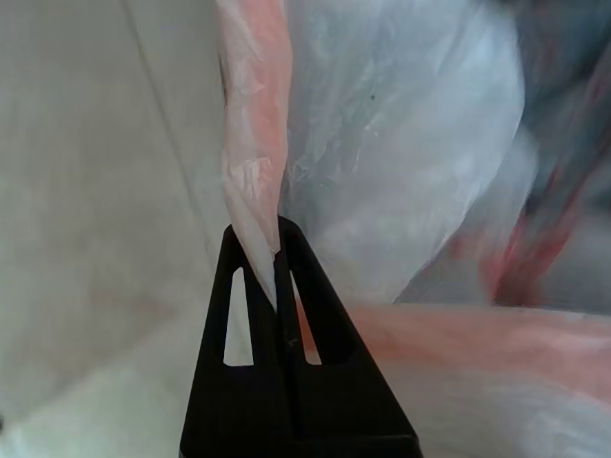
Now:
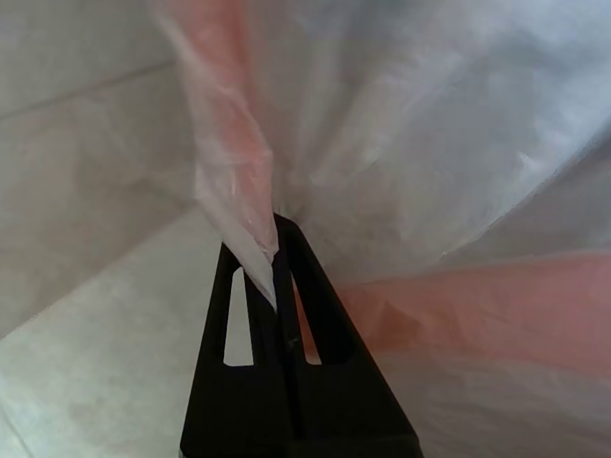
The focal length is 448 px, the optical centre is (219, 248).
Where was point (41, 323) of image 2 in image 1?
[62, 404]
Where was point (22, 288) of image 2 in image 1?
[46, 377]
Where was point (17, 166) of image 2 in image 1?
[43, 285]
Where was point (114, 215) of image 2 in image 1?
[122, 319]
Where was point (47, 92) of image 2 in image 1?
[67, 232]
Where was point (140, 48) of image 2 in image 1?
[139, 200]
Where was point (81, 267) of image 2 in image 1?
[95, 359]
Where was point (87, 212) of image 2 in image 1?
[100, 317]
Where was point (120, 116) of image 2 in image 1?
[125, 247]
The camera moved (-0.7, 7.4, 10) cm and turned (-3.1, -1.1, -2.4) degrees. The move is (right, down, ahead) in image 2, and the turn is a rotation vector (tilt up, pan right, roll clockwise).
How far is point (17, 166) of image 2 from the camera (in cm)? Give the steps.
In image 1: (43, 285)
Lens distortion: small
Corrected for the turn = (43, 285) rotated by (3.1, 1.1, 2.4) degrees = (52, 253)
Shift in y = 253 - 166 = 87 px
Pixels from centre = 253 - 248 = 5 px
Depth = (focal length · move down - pixels from centre · move ahead) / shift = (448 · 7.4 - 5 · 10) / 87 = (3315.2 - 50) / 87 = 3265.2 / 87 = 37.5 cm
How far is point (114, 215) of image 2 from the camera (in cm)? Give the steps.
In image 1: (122, 319)
Lens distortion: small
Corrected for the turn = (122, 319) rotated by (3.1, 1.1, 2.4) degrees = (129, 290)
Shift in y = 290 - 215 = 75 px
Pixels from centre = 290 - 248 = 42 px
Depth = (focal length · move down - pixels from centre · move ahead) / shift = (448 · 7.4 - 42 · 10) / 75 = (3315.2 - 420) / 75 = 2895.2 / 75 = 38.6 cm
